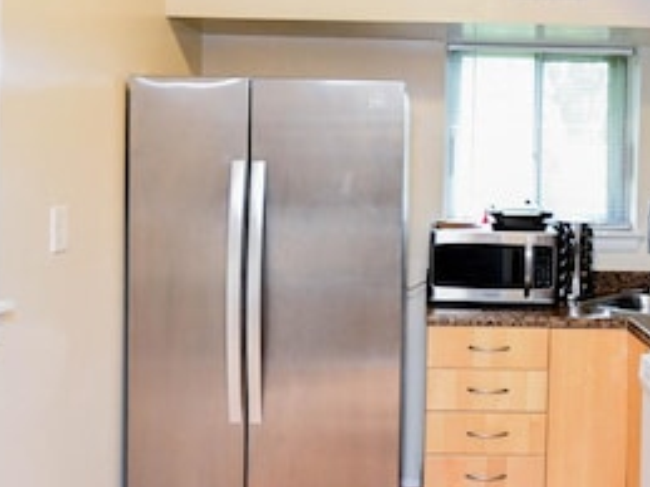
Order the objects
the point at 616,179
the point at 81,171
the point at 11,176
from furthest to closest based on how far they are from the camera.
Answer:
the point at 616,179, the point at 81,171, the point at 11,176

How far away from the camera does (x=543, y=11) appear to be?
288 centimetres

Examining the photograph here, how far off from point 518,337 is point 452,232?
498 mm

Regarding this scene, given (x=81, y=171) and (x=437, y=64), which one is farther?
(x=437, y=64)

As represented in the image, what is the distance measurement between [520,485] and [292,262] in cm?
112

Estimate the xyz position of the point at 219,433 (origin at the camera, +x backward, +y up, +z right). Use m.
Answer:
(-2.66, -0.62, -0.32)

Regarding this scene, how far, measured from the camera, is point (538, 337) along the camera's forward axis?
8.72ft

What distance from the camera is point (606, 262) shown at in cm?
329

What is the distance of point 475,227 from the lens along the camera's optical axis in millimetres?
2999

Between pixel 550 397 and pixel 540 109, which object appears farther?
pixel 540 109

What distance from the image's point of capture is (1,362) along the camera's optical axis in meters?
1.95

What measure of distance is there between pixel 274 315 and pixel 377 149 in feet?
2.07

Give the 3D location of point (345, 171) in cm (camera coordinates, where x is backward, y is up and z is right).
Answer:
(-259, 23, 8)

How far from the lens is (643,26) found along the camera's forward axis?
2.83 metres

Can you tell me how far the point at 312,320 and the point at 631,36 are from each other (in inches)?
67.3

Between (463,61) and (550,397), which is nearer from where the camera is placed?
(550,397)

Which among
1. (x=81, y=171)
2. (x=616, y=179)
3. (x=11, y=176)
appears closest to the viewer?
(x=11, y=176)

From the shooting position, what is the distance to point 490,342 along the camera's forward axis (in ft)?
8.80

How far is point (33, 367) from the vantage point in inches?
83.1

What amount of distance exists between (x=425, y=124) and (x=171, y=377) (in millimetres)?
1497

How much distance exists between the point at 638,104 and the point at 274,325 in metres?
1.86

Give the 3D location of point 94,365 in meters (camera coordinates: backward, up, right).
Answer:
(-2.49, -0.36, -0.65)

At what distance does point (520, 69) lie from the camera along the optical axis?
340 centimetres
